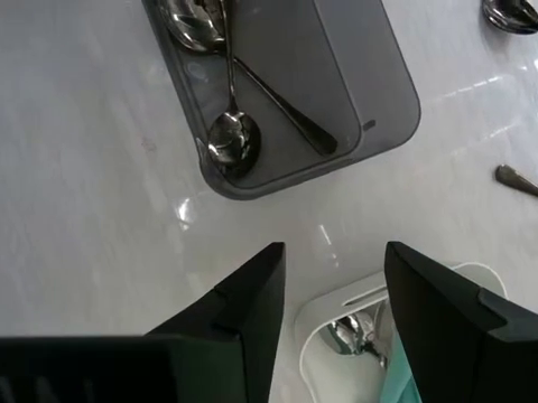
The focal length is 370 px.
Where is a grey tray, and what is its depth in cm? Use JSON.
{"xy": [290, 90], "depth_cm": 29.3}
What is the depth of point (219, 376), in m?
0.045
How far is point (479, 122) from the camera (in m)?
0.326
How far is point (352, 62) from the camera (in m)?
0.308
